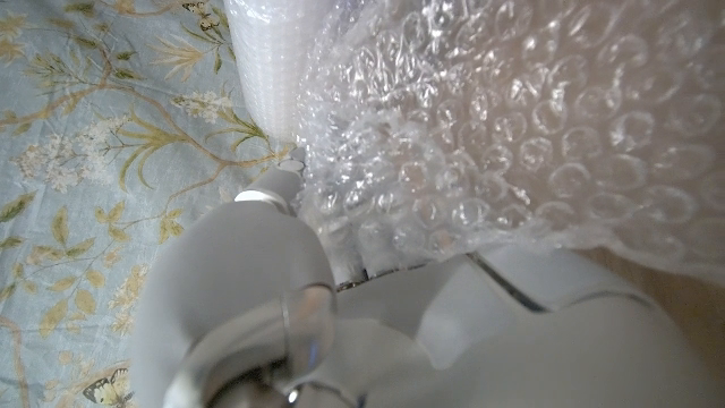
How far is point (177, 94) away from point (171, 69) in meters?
0.061

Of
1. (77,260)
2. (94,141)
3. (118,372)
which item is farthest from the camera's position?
(94,141)

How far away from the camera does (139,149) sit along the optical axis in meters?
0.419

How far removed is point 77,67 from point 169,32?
0.579 feet

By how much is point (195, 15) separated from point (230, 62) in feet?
0.456

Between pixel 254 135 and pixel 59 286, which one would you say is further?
pixel 254 135

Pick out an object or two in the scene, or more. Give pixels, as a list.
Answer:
- bubbled sheet (510, 126)

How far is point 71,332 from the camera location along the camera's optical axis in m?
0.328

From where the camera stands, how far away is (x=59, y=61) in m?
0.435

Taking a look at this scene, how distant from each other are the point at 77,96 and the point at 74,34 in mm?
137

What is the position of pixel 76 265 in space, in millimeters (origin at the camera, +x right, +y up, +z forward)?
(-393, -71, 353)

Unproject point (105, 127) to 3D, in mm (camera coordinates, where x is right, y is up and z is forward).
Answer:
(-416, 126, 417)

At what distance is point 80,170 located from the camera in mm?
392

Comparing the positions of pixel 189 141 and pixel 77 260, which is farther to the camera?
pixel 189 141

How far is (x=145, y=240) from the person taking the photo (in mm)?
378

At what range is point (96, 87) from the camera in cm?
43.6

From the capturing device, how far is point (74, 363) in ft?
1.040

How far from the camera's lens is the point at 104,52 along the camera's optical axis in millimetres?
470
